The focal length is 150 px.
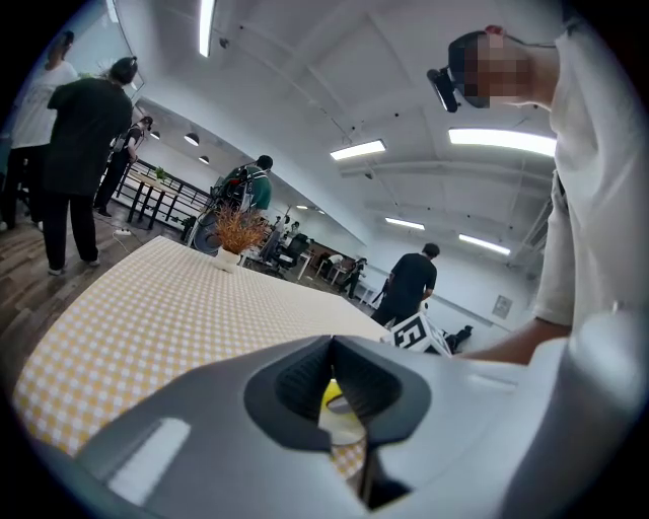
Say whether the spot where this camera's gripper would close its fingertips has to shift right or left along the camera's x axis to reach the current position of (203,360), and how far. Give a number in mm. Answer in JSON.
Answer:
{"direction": "left", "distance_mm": 212}

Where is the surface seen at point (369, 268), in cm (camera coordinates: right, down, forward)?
(152.6, 31.9, 533.7)

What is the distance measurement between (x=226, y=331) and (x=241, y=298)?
0.579ft

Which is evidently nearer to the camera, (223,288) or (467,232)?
(223,288)

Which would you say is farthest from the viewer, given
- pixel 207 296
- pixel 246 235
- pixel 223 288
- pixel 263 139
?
pixel 263 139

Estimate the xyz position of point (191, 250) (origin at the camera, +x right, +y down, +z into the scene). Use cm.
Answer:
(-57.2, -3.5, 52.4)

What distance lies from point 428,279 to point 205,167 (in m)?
8.287

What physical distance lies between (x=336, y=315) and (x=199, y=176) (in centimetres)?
772.5

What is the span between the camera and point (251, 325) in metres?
0.351

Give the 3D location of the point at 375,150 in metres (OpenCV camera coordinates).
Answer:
(0.750, -1.669, 2.006)

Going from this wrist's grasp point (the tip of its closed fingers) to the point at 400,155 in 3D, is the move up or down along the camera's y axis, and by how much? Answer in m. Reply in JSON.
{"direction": "up", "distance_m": 2.191}

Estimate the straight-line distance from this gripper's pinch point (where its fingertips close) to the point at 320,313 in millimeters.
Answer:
607

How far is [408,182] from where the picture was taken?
3.172 metres

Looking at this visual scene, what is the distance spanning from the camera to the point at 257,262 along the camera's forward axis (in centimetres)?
351.7

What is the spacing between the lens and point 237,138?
8.082 ft

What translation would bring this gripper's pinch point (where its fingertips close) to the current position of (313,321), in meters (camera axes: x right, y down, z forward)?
(-0.058, 0.189, 0.456)

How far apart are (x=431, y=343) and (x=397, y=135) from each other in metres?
3.380

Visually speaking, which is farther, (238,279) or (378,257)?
(378,257)

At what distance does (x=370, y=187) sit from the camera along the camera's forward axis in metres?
4.085

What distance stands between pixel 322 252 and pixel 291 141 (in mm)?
3750

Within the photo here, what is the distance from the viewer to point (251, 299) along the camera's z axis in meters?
0.479

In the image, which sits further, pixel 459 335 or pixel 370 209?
pixel 370 209

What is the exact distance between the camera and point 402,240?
485.4 cm

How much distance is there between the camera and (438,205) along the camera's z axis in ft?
10.509

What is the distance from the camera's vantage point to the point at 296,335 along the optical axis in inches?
16.52

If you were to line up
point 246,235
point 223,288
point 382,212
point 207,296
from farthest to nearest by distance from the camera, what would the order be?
point 382,212
point 246,235
point 223,288
point 207,296

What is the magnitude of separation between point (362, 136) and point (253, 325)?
3.706 metres
